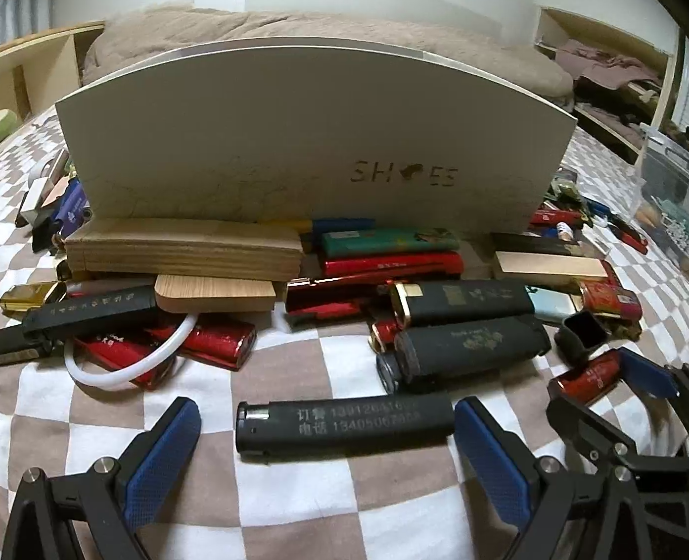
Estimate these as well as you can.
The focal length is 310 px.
What's the distance to the white box marked SHOES at x=278, y=137 from the camera position? [mm]
129 mm
Distance of point x=277, y=341 from the lens? [mm]
128 mm
Report the depth value at point x=154, y=245. [mm]
117 mm
Which is nearer in depth, point x=192, y=424 or point x=176, y=248?
Point x=192, y=424
Along the viewing direction, how far away is point x=79, y=417? [mm]
81 mm
Guess how far point x=338, y=165 is from the lens. [mm]
148 mm
What's the camera depth reading for point x=308, y=227? [mm]
163 mm
